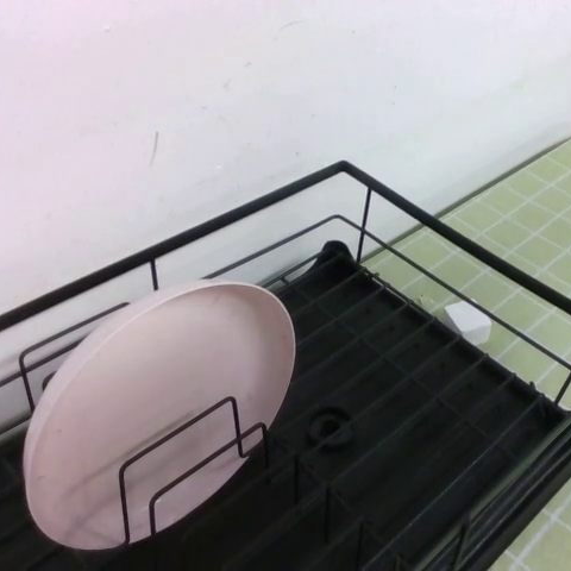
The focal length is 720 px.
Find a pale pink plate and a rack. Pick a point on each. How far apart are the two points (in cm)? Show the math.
Pale pink plate: pixel (151, 405), depth ≈ 44.8 cm
Rack: pixel (471, 393), depth ≈ 63.6 cm
Offset in the image plane ≈ 22.6 cm
Depth offset = 63.6 − 44.8 = 18.8 cm
Total distance = √(offset in the image plane² + depth offset²) = √(22.6² + 18.8²) = 29.4 cm
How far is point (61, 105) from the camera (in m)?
0.46
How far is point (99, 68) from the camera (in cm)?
46.4
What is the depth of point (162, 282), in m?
0.59
